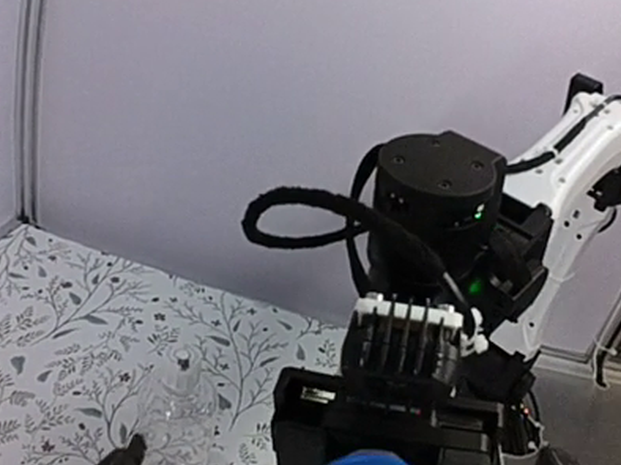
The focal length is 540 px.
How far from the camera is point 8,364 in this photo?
56.7cm

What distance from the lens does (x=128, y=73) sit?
0.754 metres

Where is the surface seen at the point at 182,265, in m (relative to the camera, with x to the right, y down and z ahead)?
(-0.213, 0.056, 0.877)

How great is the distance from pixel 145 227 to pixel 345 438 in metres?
0.719

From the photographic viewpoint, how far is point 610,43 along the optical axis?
60.7 centimetres

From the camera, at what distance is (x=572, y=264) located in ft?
1.638

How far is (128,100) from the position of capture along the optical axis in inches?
30.41

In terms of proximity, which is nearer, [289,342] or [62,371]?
[62,371]

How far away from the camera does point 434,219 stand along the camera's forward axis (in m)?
0.229

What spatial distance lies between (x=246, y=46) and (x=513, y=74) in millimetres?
363

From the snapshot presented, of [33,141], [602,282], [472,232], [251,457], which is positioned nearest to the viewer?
[472,232]

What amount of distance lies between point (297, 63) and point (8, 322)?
0.520m

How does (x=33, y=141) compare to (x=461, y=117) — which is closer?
(x=461, y=117)

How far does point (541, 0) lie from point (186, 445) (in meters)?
0.685

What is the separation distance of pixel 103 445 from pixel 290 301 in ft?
1.344

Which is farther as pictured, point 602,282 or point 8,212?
point 8,212

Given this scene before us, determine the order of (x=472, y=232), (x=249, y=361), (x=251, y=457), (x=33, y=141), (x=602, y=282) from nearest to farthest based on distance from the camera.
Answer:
1. (x=472, y=232)
2. (x=251, y=457)
3. (x=249, y=361)
4. (x=602, y=282)
5. (x=33, y=141)

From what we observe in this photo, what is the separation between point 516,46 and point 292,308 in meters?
0.518

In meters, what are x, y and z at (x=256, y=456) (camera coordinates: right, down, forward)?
(-0.060, 0.243, 0.549)

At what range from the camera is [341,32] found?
675 mm

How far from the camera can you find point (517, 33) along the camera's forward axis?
2.069 feet

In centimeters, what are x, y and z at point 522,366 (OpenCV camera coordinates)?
(22.9, 14.8, 54.3)

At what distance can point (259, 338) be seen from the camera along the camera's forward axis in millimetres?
731
